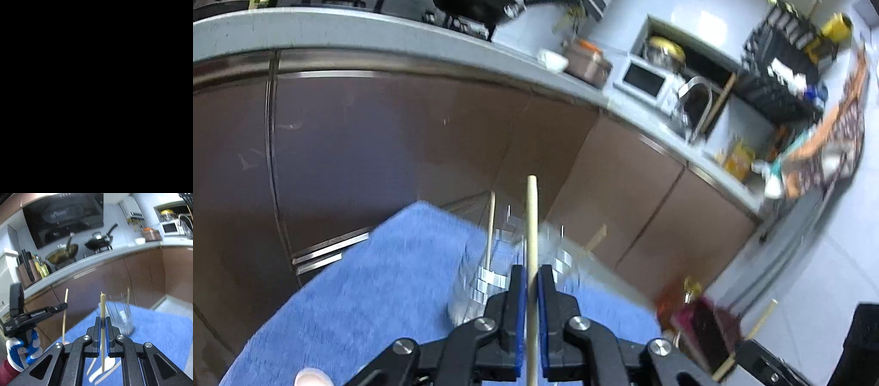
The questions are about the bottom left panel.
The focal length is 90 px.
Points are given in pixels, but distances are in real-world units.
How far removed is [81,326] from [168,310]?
1.037m

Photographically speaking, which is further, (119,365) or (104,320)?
(119,365)

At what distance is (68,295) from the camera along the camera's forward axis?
58.2 centimetres

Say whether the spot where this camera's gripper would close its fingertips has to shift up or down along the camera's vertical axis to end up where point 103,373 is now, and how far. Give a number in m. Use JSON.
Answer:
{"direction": "down", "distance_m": 0.249}

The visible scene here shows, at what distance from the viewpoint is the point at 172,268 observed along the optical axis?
2.544 feet

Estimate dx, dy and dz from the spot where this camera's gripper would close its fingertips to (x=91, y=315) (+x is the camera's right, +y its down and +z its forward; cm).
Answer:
(-4.4, 12.7, 47.0)

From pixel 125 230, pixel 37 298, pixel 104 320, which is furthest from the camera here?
pixel 125 230

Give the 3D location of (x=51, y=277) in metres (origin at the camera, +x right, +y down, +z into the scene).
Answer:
(-0.278, -0.080, 0.514)

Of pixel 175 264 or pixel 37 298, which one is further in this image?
pixel 175 264

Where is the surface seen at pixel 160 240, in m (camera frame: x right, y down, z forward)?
(1.000, -0.822, 1.051)

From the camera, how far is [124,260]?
0.668 m

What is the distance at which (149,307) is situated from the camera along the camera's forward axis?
924mm

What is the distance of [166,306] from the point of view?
93.5 cm

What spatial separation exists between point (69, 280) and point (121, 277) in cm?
39.0

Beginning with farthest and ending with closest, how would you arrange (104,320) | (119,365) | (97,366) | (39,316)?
(97,366) > (119,365) > (39,316) > (104,320)

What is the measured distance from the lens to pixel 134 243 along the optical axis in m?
1.305

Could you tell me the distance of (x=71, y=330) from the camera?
51.7 cm

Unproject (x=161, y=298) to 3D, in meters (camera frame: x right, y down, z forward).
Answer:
(0.871, 0.109, 0.995)

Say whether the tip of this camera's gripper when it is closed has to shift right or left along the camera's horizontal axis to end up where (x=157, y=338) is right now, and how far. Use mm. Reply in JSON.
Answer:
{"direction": "right", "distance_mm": 234}

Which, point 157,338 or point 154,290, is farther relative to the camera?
point 154,290

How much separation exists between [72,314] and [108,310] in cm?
33.9

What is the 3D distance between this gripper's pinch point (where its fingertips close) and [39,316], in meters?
0.116

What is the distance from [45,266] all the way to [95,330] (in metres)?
0.970

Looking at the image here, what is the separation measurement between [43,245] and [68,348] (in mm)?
1161

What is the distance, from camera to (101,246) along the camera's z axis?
86.3cm

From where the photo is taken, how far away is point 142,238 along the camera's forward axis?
3.598 feet

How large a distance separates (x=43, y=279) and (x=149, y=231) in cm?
150.8
